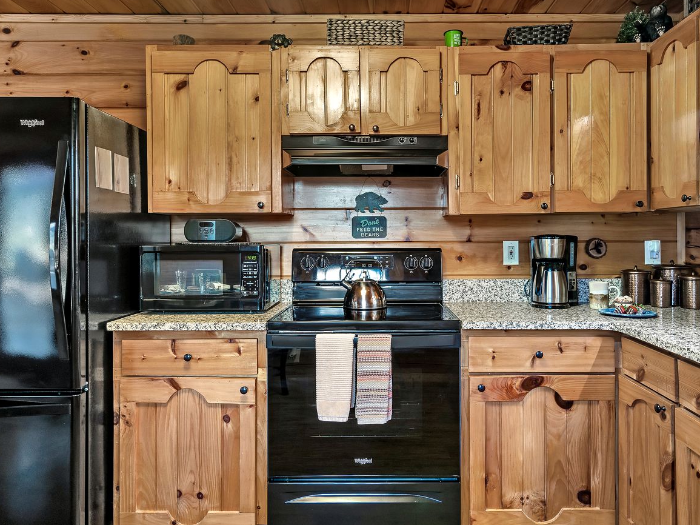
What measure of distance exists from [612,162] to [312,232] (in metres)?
1.38

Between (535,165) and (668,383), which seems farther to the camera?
(535,165)

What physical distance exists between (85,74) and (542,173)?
2.26 metres

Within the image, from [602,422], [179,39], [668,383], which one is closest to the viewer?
[668,383]

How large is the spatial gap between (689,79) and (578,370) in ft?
3.82

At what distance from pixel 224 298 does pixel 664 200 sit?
1.86m

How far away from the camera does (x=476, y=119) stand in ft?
7.07

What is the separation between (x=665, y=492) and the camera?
1.53 meters

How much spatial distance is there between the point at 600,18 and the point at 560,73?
633mm

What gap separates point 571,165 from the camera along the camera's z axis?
2.14 meters

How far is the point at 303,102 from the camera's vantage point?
2.16 meters

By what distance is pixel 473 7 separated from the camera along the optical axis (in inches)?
95.7

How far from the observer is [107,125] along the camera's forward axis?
1918 millimetres

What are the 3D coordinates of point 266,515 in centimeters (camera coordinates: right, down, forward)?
(-31, 96, 190)

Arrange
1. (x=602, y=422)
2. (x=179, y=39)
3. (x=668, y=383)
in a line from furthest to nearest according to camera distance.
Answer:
(x=179, y=39) → (x=602, y=422) → (x=668, y=383)

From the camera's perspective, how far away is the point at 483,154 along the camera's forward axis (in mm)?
2157

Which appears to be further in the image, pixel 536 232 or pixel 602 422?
pixel 536 232

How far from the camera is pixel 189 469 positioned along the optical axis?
189 cm

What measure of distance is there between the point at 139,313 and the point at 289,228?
792 millimetres

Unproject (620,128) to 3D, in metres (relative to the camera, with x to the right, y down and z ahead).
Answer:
(1.15, -0.57, 2.13)

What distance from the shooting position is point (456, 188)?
217cm

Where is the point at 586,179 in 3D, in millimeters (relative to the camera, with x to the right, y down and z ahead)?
(1015, -354, 2142)
